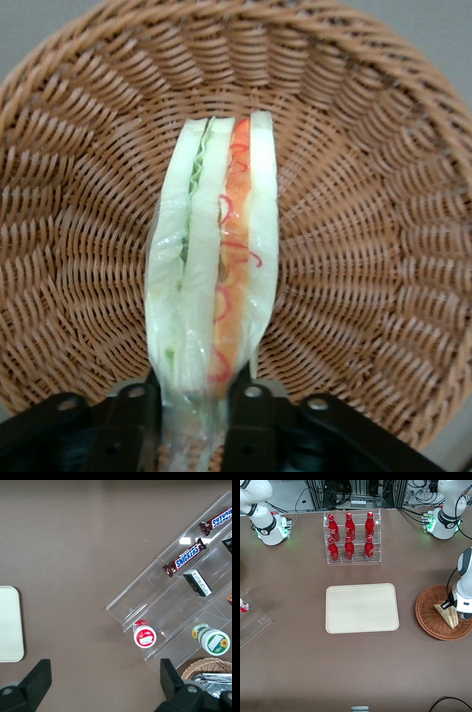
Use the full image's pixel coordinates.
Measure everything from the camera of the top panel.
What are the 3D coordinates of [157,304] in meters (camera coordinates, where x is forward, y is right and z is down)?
(0.141, -0.029, 0.025)

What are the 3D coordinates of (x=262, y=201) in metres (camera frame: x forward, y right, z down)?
(0.157, 0.011, -0.014)

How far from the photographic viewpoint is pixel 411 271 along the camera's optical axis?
230 mm

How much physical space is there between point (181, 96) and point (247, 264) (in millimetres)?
124

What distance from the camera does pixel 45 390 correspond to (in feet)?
0.752

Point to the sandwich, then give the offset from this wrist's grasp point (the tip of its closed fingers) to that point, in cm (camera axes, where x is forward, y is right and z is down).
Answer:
[213,256], offset (-1.6, 0.4, -4.7)

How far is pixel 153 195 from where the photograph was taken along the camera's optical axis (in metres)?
0.232

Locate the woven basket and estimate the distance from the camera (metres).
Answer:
(390,247), 0.236 metres

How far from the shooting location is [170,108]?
22.3 centimetres

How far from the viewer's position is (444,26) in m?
0.223

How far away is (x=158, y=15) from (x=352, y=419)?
7.02 inches

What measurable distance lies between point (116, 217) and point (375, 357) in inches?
7.31

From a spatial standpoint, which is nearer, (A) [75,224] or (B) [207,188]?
(B) [207,188]

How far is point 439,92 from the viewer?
0.573ft

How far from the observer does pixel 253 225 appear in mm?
152

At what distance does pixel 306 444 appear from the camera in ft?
0.342

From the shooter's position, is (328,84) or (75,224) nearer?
(328,84)

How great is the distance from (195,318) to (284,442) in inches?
2.02

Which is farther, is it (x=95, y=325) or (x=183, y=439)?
(x=95, y=325)
